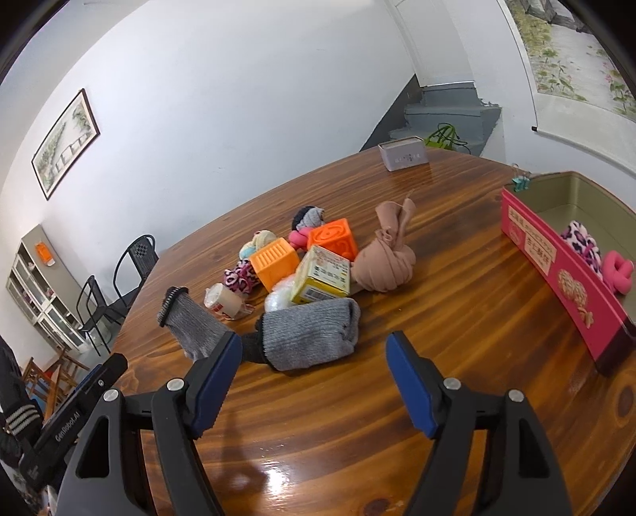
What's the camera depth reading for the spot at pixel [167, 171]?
167.6cm
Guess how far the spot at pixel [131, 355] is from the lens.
35.2cm
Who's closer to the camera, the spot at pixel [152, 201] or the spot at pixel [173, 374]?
the spot at pixel [173, 374]
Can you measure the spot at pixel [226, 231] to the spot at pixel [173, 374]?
45.3cm
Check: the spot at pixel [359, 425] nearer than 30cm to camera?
yep
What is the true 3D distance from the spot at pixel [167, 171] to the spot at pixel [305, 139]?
119.2cm
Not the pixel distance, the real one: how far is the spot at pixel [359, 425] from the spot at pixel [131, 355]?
43.2cm
